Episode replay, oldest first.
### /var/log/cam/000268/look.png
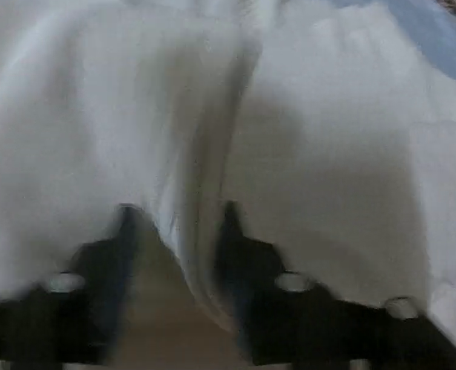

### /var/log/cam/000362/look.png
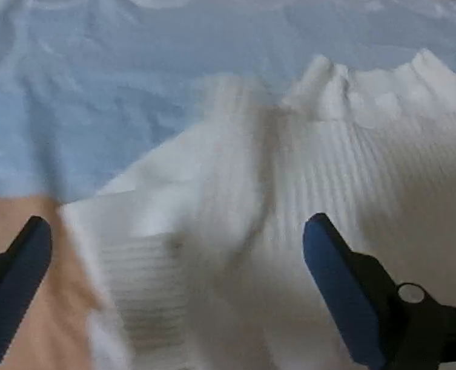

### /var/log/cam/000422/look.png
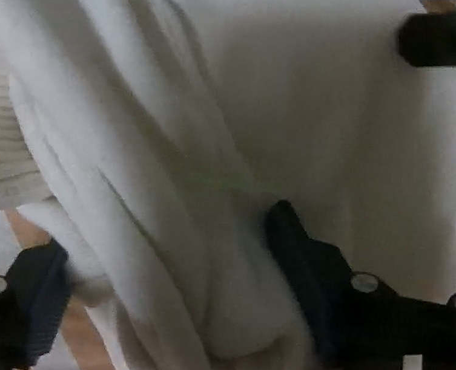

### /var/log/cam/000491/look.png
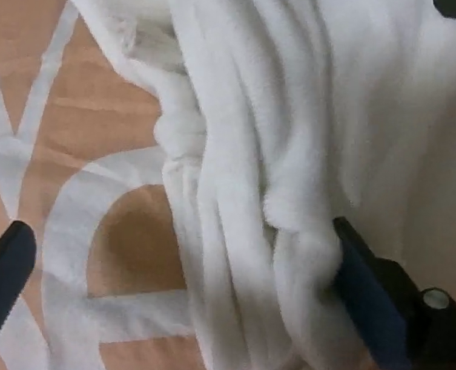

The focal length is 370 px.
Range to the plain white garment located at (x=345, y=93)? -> 0.134 m
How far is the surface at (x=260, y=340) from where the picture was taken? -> 0.114 m
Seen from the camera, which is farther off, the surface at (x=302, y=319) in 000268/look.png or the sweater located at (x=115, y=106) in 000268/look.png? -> the sweater located at (x=115, y=106) in 000268/look.png
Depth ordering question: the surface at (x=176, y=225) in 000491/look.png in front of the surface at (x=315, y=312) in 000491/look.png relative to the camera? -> no
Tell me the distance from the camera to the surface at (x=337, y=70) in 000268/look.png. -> 0.223 m
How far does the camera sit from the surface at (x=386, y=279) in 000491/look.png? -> 0.084 m
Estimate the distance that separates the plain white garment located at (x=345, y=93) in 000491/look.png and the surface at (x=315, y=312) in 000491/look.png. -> 0.080 m
